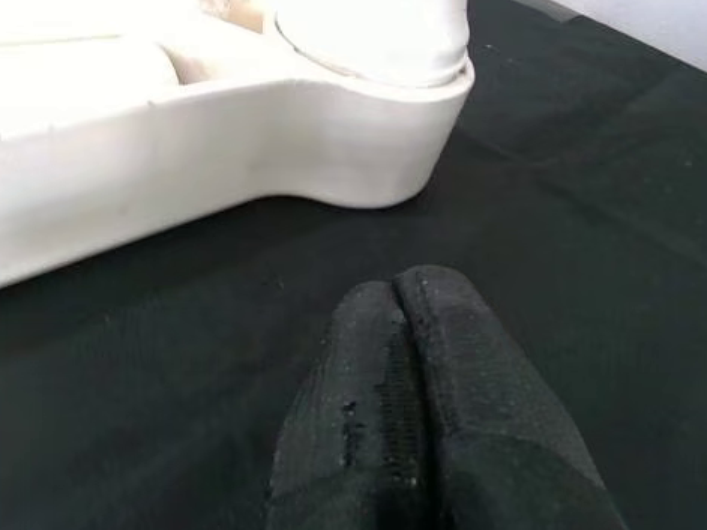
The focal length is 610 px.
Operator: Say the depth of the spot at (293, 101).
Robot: In this image, the depth of the spot at (293, 101) is roughly 6 in.
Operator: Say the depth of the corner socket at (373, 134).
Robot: In this image, the depth of the corner socket at (373, 134) is roughly 7 in.
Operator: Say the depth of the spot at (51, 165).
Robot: In this image, the depth of the spot at (51, 165) is roughly 5 in.
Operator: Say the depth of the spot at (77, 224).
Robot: In this image, the depth of the spot at (77, 224) is roughly 6 in.
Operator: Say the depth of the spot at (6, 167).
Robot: In this image, the depth of the spot at (6, 167) is roughly 5 in.
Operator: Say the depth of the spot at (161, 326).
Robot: In this image, the depth of the spot at (161, 326) is roughly 6 in.
